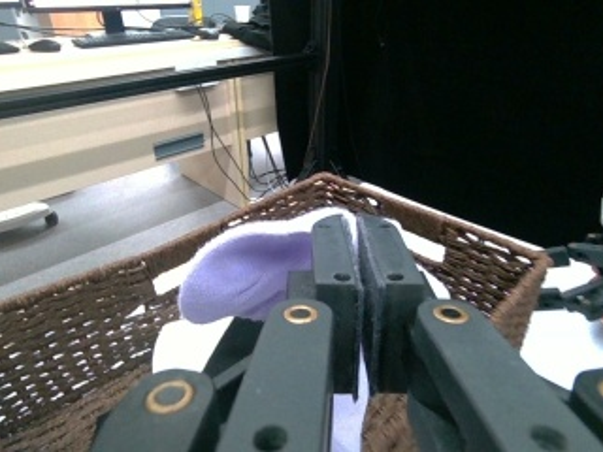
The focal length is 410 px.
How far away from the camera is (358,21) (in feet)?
5.001

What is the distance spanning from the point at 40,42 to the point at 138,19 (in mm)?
640

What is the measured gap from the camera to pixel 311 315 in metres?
0.070

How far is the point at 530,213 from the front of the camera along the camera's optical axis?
1.290m

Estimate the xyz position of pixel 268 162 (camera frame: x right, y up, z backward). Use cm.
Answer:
(-17.0, 32.8, -211.9)

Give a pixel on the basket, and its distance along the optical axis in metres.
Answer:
(49, 330), 0.325 metres

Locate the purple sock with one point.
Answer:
(249, 270)

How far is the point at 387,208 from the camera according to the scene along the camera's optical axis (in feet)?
1.425

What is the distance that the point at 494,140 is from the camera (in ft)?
4.238

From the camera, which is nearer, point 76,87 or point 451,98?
point 76,87

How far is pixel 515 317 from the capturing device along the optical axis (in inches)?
11.97

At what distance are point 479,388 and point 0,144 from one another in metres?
1.551

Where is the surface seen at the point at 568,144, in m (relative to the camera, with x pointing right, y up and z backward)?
(0.751, 0.231, -1.132)

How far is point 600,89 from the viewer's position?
102.9cm

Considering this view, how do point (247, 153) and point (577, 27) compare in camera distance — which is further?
point (247, 153)

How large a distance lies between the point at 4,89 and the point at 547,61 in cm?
149.7

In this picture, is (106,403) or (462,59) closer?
(106,403)

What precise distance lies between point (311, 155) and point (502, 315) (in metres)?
1.489

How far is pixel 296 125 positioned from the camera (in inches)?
66.59
